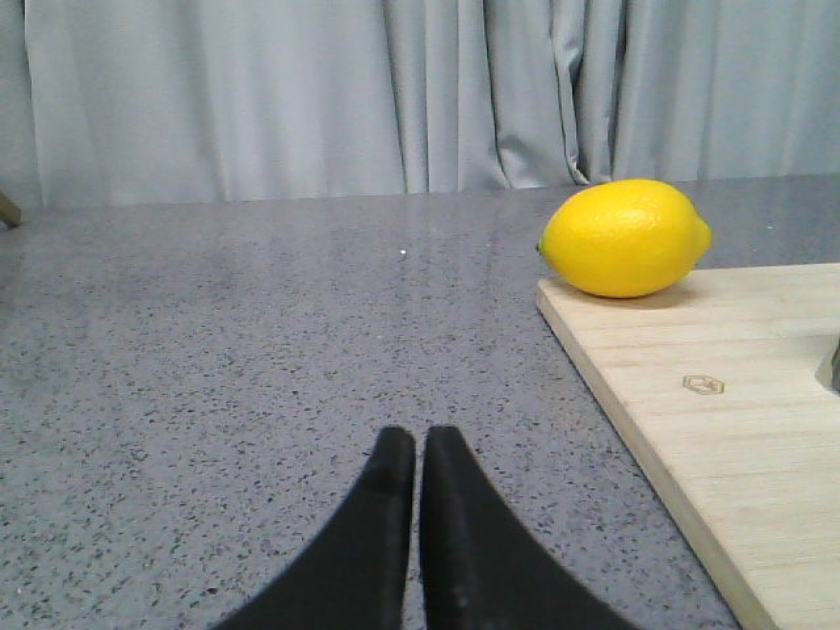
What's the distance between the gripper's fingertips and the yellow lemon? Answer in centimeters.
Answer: 25.4 cm
